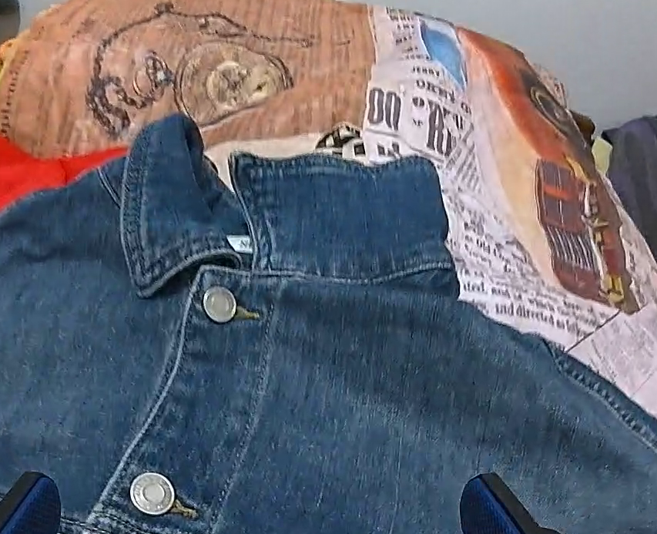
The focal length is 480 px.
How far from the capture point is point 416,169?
0.257 m

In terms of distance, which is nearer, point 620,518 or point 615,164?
point 620,518

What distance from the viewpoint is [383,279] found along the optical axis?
0.215 metres

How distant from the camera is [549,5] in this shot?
3.580 ft

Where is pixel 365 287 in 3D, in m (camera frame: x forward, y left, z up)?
(0.209, -0.016, -0.009)

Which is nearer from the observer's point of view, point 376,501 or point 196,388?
point 376,501

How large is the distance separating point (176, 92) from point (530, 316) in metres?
0.406

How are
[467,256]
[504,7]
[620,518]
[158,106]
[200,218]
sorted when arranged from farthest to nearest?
[504,7] > [158,106] > [467,256] > [200,218] > [620,518]

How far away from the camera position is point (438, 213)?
0.773ft

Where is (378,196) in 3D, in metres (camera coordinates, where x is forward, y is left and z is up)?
(0.247, -0.027, 0.037)

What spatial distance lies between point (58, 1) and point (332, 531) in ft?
5.343

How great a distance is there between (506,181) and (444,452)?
31.6 cm

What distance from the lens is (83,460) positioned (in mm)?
149

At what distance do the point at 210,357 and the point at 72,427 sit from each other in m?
0.067

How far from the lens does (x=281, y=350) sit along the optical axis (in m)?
0.206

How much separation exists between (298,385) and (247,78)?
40.2cm

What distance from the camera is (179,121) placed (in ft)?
0.799

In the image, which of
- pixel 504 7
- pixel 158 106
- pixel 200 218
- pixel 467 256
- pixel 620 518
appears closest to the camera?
pixel 620 518

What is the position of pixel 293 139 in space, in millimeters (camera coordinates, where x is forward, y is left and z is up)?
(388, 26, 107)

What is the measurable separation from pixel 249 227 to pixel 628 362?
24.0 centimetres

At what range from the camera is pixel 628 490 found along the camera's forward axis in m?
0.162

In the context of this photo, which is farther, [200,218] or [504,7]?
[504,7]

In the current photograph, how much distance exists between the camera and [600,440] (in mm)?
176
